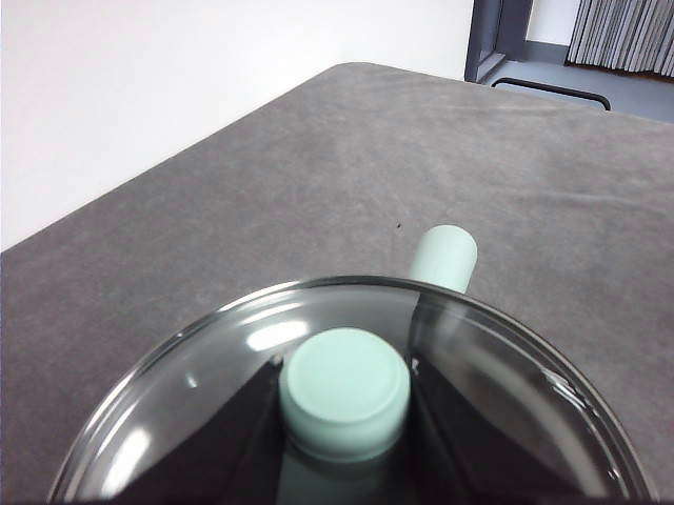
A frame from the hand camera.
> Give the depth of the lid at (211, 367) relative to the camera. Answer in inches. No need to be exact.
7
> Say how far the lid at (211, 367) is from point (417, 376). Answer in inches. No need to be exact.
4
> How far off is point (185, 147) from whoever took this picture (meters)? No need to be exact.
0.58
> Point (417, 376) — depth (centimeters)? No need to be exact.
10
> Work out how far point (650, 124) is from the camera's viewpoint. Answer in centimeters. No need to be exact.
62
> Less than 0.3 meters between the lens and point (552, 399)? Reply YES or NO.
YES
